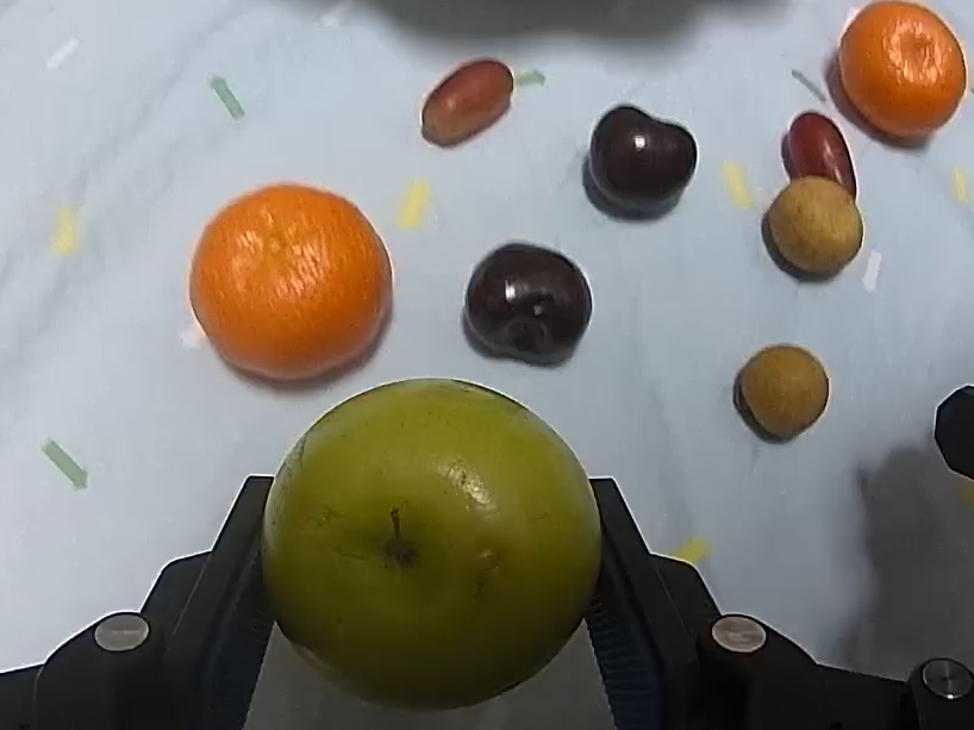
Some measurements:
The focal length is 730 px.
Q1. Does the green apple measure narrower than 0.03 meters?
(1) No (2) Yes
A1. 1

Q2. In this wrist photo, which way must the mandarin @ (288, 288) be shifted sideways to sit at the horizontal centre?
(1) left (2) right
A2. 2

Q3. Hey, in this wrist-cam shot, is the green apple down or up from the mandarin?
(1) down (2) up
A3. 1

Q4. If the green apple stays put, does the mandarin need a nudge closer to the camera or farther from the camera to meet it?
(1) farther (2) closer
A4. 2

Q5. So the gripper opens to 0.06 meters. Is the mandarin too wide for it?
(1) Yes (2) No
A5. 2

